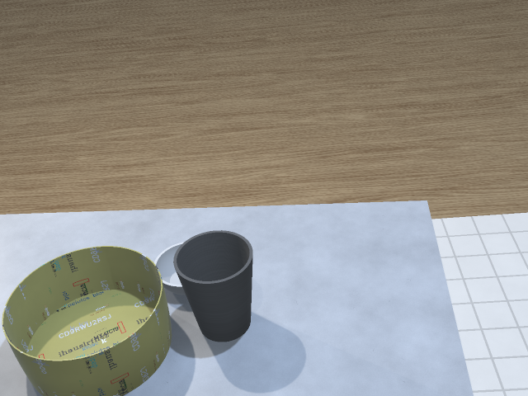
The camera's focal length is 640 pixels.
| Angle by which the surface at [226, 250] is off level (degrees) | 83 |
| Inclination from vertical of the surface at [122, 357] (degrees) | 1 |
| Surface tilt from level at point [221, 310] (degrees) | 83 |
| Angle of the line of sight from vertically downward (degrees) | 54 |
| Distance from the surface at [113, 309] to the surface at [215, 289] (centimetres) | 15 |
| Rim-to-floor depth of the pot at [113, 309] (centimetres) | 6 |
